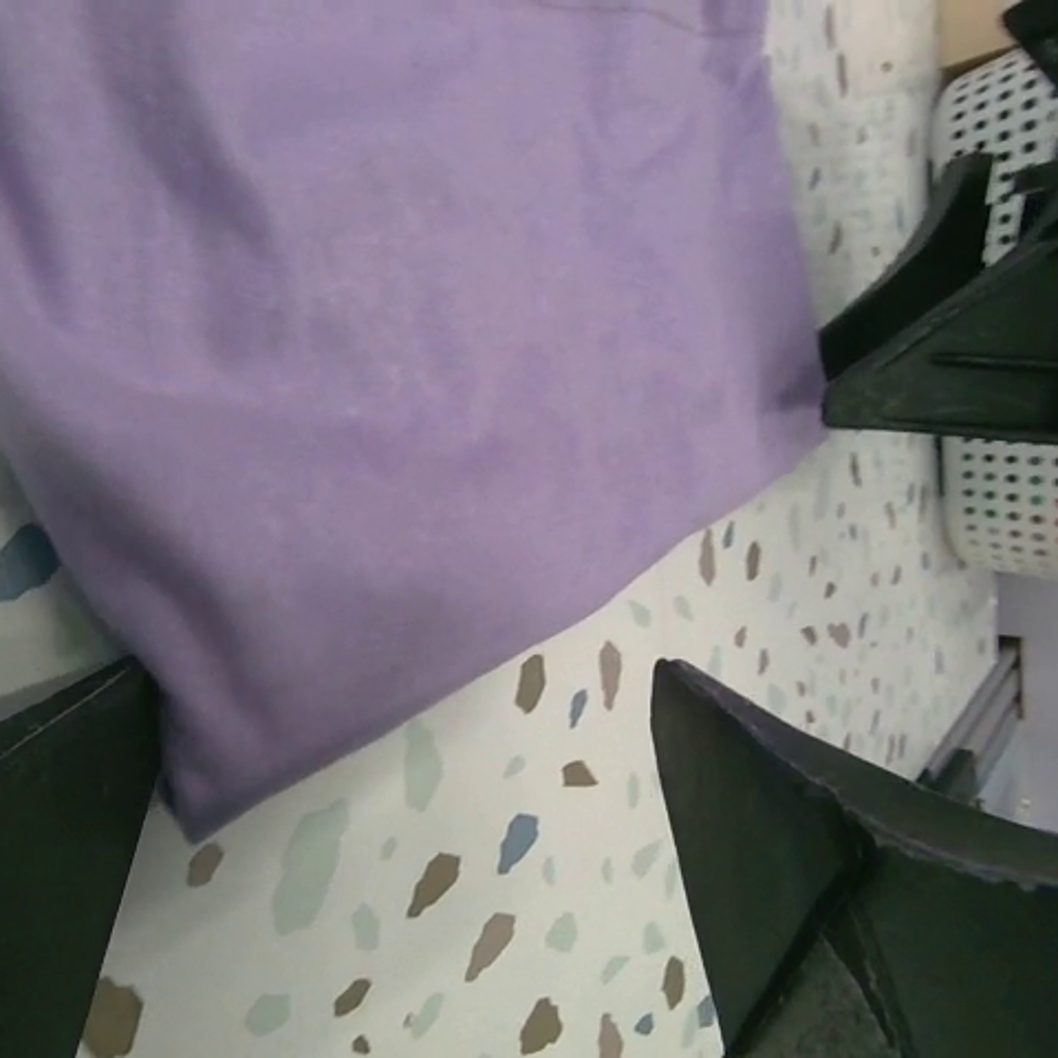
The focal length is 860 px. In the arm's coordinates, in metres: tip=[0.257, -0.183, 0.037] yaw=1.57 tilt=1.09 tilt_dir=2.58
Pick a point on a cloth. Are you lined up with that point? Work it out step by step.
Cloth: at (378, 320)
Spot straight below the gripper: (338, 667)
Error right in the picture ≈ 0.017 m
Error up in the picture ≈ 0.069 m
Picture right, in the arm's axes = (cos(yaw), sin(yaw)) = (cos(1.57), sin(1.57)) = (0.001, 1.000)
Picture up, in the arm's axes = (-sin(yaw), cos(yaw)) = (-1.000, 0.001)
Move = error right · picture right + error up · picture up = 0.017 · (0.001, 1.000) + 0.069 · (-1.000, 0.001) = (-0.069, 0.017) m
New position = tip + move = (0.257, -0.183) + (-0.069, 0.017) = (0.188, -0.166) m
Distance to move = √((-0.069)² + 0.017²) = 0.071 m
Lined up (within 0.02 m)? 0.071 ≥ 0.02, so no
